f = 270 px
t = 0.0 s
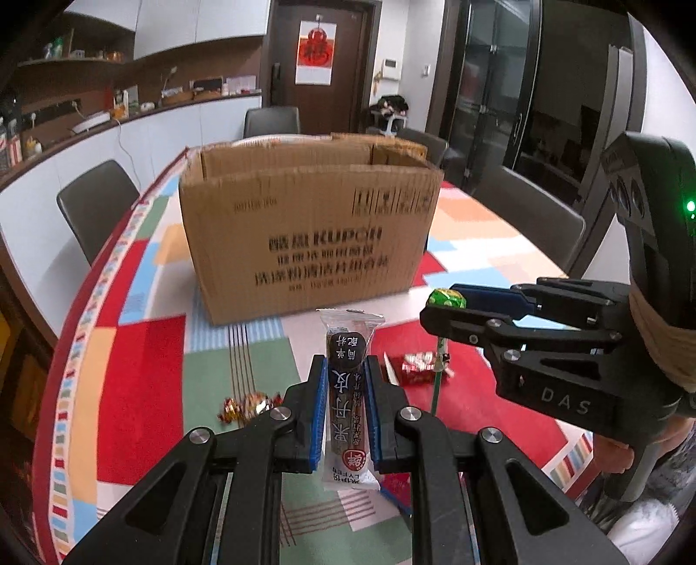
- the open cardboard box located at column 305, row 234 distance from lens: 21.6 centimeters
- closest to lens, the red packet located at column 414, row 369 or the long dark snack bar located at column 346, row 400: the long dark snack bar
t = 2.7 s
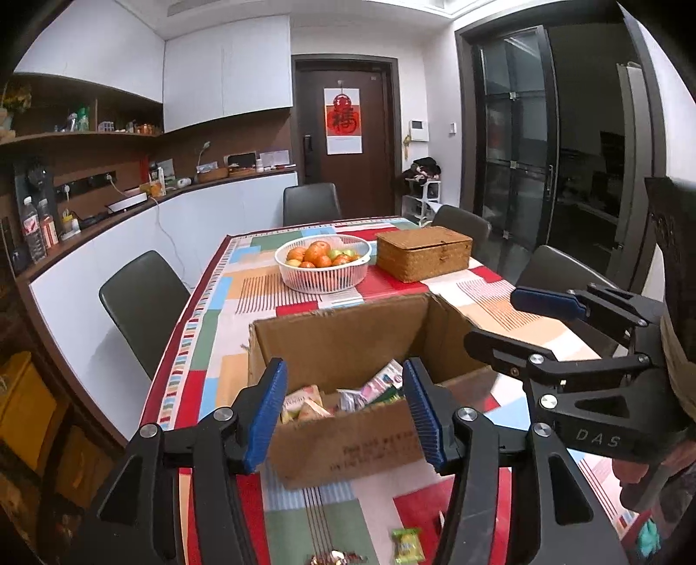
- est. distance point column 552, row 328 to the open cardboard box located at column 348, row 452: 52.8 centimeters
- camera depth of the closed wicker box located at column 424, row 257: 65.6 centimeters
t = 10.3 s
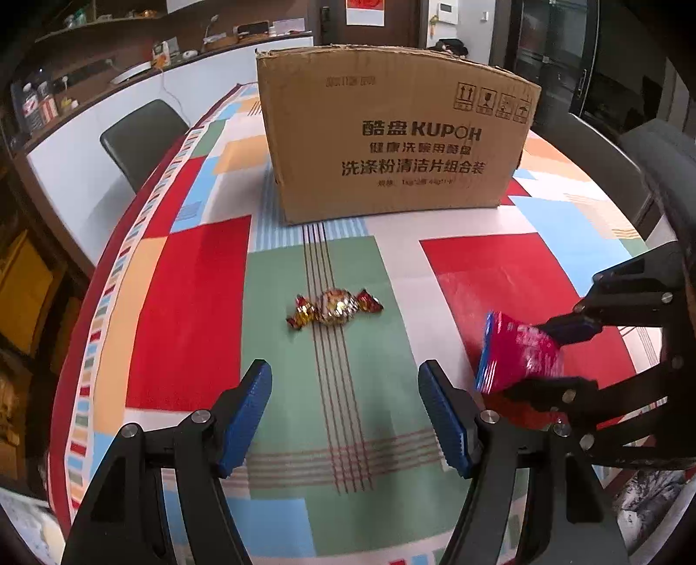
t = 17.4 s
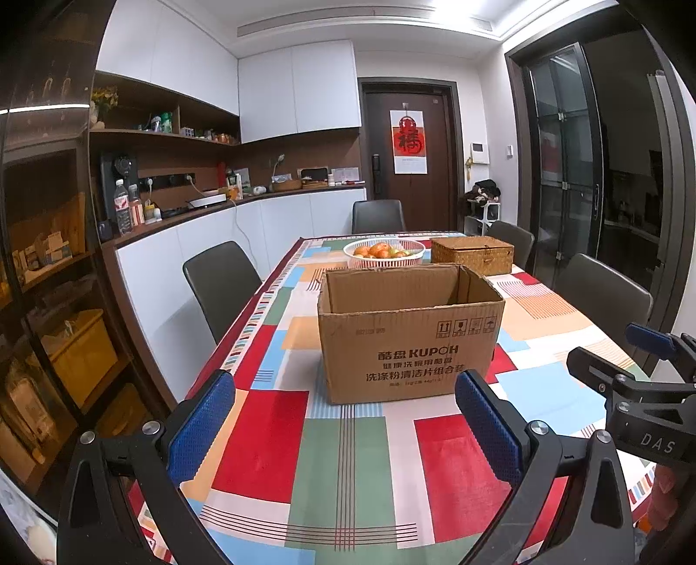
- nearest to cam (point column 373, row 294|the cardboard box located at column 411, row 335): the cardboard box located at column 411, row 335
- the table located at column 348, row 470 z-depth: 26.2 centimeters
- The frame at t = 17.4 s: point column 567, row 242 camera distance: 134.6 centimeters
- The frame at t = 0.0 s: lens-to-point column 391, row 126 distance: 194.1 centimeters
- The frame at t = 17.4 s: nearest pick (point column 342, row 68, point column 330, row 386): point column 330, row 386
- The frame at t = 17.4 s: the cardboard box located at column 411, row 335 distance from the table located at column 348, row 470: 17.7 centimeters
